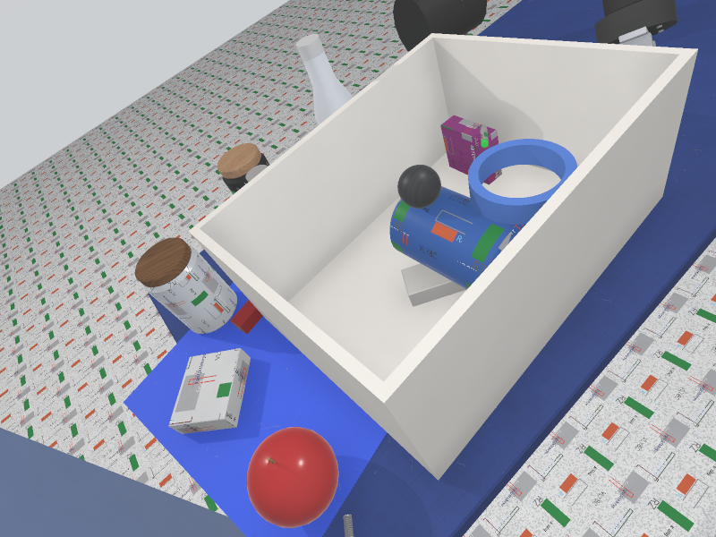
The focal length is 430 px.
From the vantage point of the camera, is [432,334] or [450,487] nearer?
[432,334]

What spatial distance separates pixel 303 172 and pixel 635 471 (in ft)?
3.56

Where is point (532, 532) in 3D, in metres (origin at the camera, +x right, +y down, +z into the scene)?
(0.416, 0.630, 1.025)

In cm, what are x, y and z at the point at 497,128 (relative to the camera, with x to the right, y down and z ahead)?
(18.9, -19.0, 58.2)

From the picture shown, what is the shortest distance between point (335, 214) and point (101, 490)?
2.145 feet

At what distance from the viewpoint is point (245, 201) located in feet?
1.54

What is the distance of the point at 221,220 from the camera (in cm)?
46.1

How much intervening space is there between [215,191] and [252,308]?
85.65 inches

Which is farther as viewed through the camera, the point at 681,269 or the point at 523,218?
the point at 681,269

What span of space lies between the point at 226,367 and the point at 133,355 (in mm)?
1629

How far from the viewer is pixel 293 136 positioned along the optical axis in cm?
267.5

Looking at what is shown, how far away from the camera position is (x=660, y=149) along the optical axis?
41.1 cm

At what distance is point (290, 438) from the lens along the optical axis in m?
0.37

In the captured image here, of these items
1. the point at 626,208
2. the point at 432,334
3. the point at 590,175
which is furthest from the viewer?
the point at 626,208

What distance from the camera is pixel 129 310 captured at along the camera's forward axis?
2102 mm

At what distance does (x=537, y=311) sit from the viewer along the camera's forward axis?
1.212 feet

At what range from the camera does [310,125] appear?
2.69 meters
